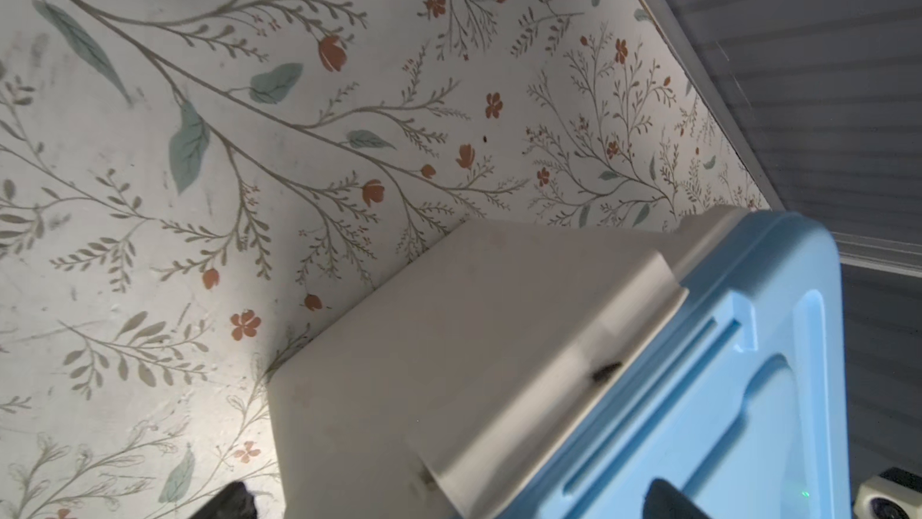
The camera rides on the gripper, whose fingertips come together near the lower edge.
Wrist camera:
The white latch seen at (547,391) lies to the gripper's right.
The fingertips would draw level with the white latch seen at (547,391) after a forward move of 2.6 centimeters.
